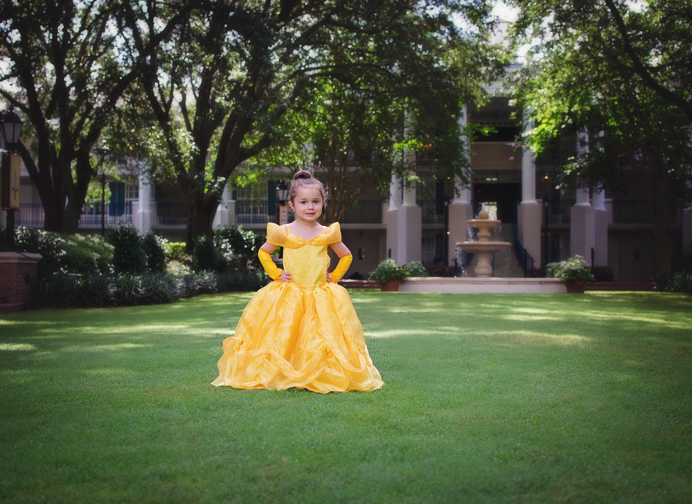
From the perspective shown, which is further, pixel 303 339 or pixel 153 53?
pixel 153 53

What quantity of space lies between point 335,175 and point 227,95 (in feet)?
25.5

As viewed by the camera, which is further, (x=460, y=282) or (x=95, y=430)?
(x=460, y=282)

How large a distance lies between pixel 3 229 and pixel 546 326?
12.0 meters

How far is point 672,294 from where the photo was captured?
19281mm

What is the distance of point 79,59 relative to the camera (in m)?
16.4

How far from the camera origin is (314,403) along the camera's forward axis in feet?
13.4

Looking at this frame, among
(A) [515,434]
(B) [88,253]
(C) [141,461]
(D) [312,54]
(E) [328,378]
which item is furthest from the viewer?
(D) [312,54]

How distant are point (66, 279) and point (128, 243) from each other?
317 centimetres

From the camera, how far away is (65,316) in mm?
11305

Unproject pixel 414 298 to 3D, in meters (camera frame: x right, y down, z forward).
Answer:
(1.78, 1.21, 15.82)

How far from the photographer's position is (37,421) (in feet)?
12.2

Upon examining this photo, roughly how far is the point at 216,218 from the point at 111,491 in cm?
3260

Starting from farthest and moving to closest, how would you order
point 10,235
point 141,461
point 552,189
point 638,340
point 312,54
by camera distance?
point 552,189
point 312,54
point 10,235
point 638,340
point 141,461

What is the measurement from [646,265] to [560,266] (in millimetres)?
15414

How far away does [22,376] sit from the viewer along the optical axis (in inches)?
207

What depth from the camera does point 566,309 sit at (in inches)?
500

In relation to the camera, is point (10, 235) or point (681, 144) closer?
point (10, 235)

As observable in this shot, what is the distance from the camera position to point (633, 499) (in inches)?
102

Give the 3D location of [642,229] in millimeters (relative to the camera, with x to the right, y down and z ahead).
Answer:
(15535, -1165, 31766)

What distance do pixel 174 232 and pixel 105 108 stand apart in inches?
808

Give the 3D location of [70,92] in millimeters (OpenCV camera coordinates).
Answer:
(-8833, -5117, 19438)

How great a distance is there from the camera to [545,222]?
25.5m
